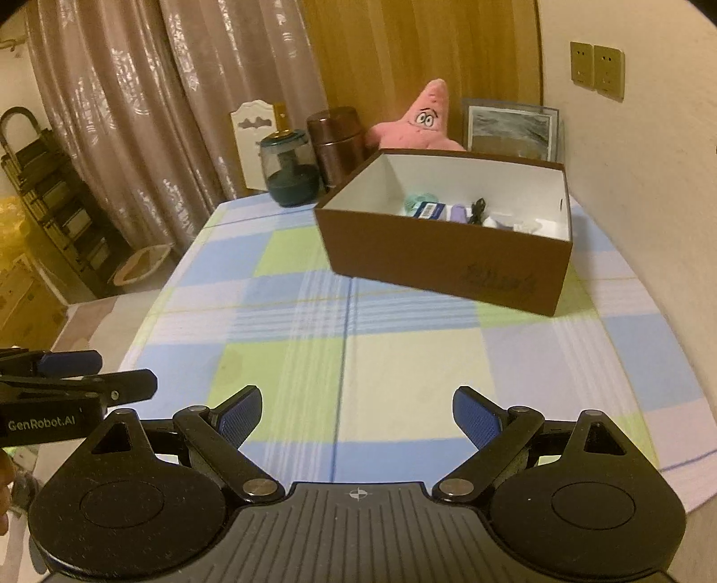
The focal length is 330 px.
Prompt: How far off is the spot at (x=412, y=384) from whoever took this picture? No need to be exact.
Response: 0.36 meters

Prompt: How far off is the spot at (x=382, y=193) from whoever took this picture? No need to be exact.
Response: 0.61 meters

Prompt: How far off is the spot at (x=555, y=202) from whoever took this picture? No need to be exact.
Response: 0.49 meters

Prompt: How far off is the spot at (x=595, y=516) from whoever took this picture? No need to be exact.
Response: 0.04 meters

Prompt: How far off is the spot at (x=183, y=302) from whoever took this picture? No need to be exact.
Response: 0.55 meters

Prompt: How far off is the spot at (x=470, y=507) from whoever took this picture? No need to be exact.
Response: 0.05 meters

